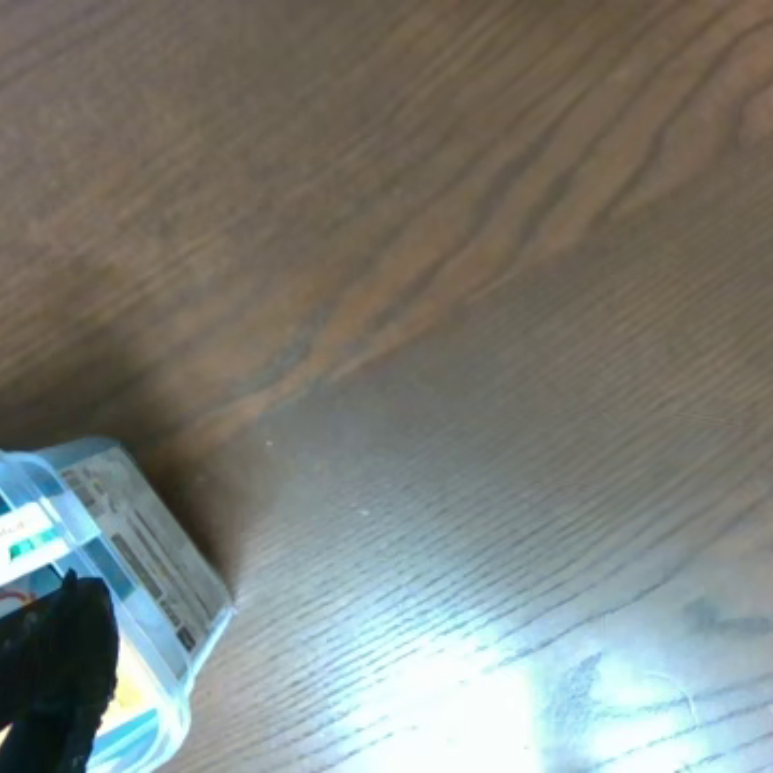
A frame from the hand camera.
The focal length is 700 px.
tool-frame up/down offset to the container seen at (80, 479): down 0.081 m
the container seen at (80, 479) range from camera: 0.281 m
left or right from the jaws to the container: left
